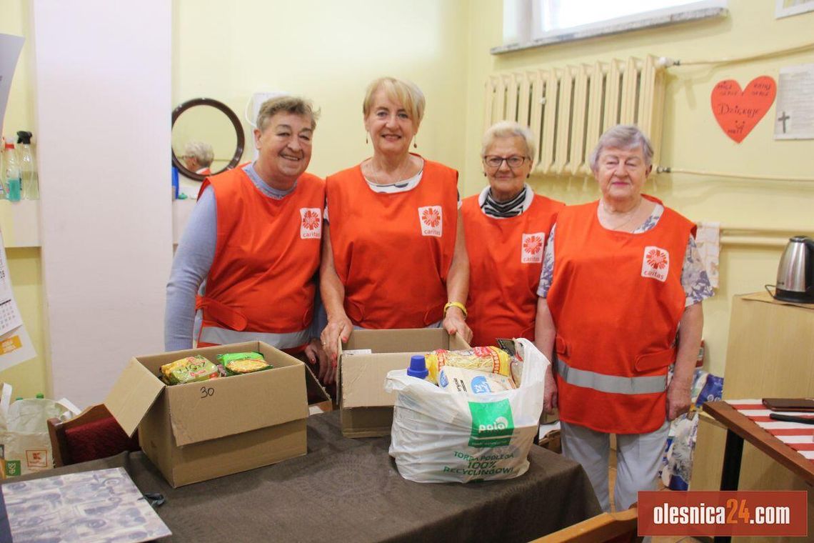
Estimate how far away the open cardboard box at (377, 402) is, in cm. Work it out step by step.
Edges: (342, 347), (469, 347)
Physical span ≈ 27.9 cm
Apparent span = 469 - 342 = 127 px
Focal length ≈ 600 px
Distance from the camera = focal length · physical span / apparent span = 600 · 27.9 / 127 = 131.8 cm
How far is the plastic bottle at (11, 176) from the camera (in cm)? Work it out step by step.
Edges: (12, 143), (11, 201)
Physical span ≈ 23.3 cm
Apparent span = √((12 - 11)² + (201 - 143)²) = 58 px
Distance from the camera = focal length · physical span / apparent span = 600 · 23.3 / 58 = 241.0 cm
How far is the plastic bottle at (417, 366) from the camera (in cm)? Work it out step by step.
Edges: (418, 354), (418, 378)
Physical span ≈ 4.7 cm
Apparent span = 378 - 354 = 24 px
Distance from the camera = focal length · physical span / apparent span = 600 · 4.7 / 24 = 117.5 cm
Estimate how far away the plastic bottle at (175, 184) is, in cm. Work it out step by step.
Edges: (174, 166), (176, 199)
Physical span ≈ 15.8 cm
Apparent span = √((176 - 174)² + (199 - 166)²) = 33 px
Distance from the camera = focal length · physical span / apparent span = 600 · 15.8 / 33 = 287.3 cm
